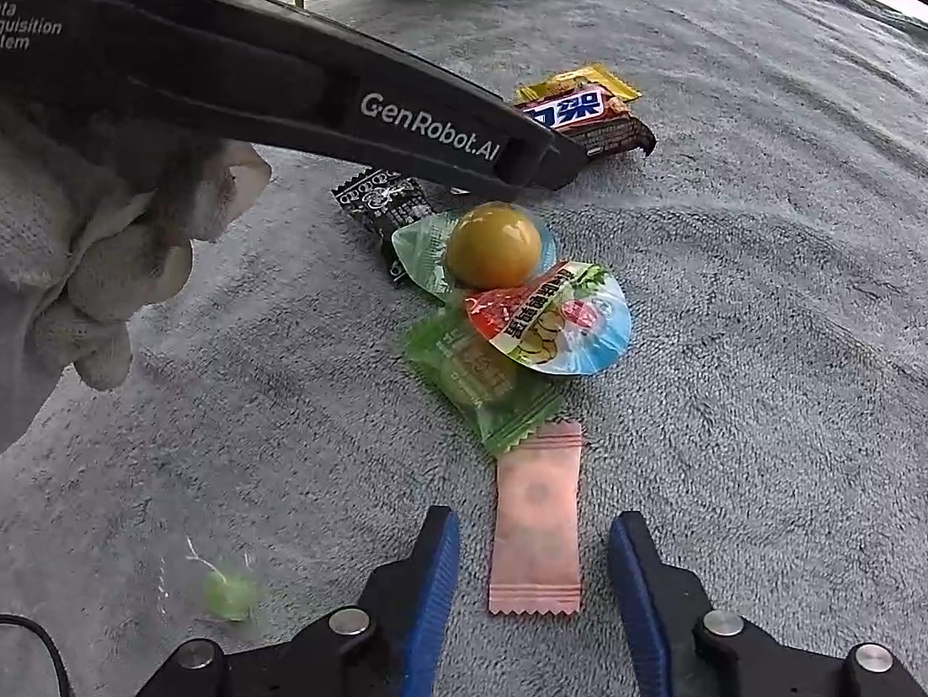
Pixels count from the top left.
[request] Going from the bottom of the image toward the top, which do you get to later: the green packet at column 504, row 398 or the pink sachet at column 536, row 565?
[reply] the green packet
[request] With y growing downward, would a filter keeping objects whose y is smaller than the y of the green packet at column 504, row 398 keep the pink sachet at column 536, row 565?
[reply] no
